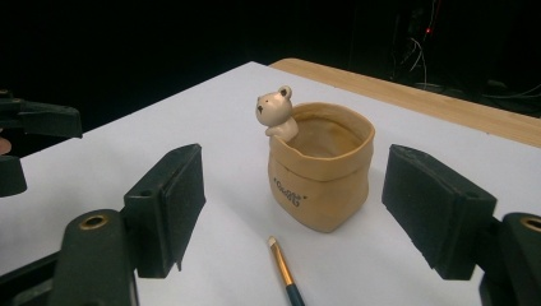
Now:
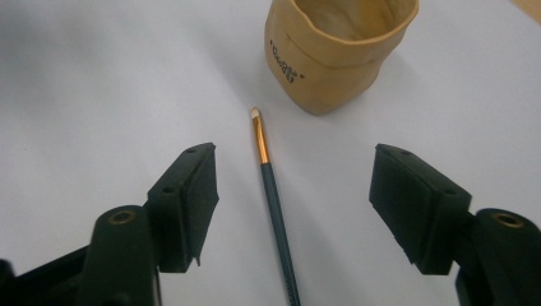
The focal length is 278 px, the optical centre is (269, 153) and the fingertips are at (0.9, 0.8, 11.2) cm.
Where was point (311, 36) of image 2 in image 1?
[303, 161]
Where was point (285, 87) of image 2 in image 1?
[293, 214]
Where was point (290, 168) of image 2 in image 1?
[315, 287]
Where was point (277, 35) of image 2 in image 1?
[278, 171]
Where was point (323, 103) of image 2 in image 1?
[330, 219]
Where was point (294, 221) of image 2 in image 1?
out of view
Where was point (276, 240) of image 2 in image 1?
out of view
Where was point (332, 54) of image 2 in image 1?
[322, 170]
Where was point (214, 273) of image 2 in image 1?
out of view
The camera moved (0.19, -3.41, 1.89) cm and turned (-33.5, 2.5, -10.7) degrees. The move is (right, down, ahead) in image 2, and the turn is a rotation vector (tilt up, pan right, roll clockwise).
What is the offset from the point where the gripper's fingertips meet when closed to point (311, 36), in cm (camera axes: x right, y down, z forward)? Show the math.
Same point in image 1: (303, 161)
Lens distortion: small
Corrected for the turn = (303, 161) rotated by (33.5, -2.5, 10.7) degrees = (310, -11)
Parallax in y = -11 - 36 = -47 px
Pixels from centre = -11 - 153 = -164 px
Depth = (focal length · move down - pixels from centre · move ahead) / parallax = (278 · (-3.41) - (-164) · 1.89) / (-47) = (-947.98 - (-309.96)) / (-47) = -638.02 / (-47) = 13.6 cm
Right of the camera = (x - centre x) · depth / focal length = (311 - 269) · 13.6 / 278 = 2.1 cm
Down from the camera = (y - centre y) · depth / focal length = (36 - 153) · 13.6 / 278 = -5.7 cm
From the fingertips = (right, down, depth) - fingertips = (2.1, -5.7, 13.6) - (0.9, 0.8, 11.2) = (1.2, -6.5, 2.4) cm
If I closed now, would that point be between the fingertips? no
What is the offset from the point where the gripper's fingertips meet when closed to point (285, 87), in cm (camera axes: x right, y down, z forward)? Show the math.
Same point in image 1: (293, 214)
Lens distortion: small
Corrected for the turn = (293, 214) rotated by (33.5, -2.5, 10.7) degrees = (285, 49)
Parallax in y = 49 - 87 = -38 px
Pixels from centre = 49 - 153 = -104 px
Depth = (focal length · move down - pixels from centre · move ahead) / parallax = (278 · (-3.41) - (-104) · 1.89) / (-38) = (-947.98 - (-196.56)) / (-38) = -751.42 / (-38) = 19.8 cm
Right of the camera = (x - centre x) · depth / focal length = (285 - 269) · 19.8 / 278 = 1.1 cm
Down from the camera = (y - centre y) · depth / focal length = (87 - 153) · 19.8 / 278 = -4.7 cm
From the fingertips = (right, down, depth) - fingertips = (1.1, -4.7, 19.8) - (0.9, 0.8, 11.2) = (0.2, -5.5, 8.6) cm
If I closed now, would that point be between the fingertips? no
